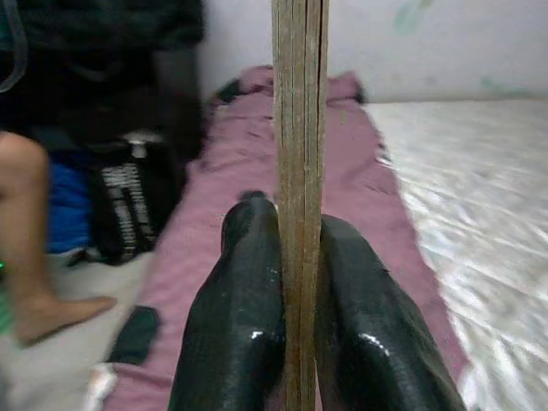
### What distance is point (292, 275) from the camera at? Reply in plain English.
Roughly 7.9 centimetres.

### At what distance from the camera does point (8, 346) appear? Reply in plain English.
It's roughly 93.2 centimetres from the lens.

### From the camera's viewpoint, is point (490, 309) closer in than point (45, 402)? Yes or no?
Yes.

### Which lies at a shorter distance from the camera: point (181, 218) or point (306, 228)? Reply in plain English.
I'd say point (306, 228).

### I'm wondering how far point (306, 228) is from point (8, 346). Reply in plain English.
Close to 114.0 centimetres.

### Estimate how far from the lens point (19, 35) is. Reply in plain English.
I'd estimate 86.1 centimetres.

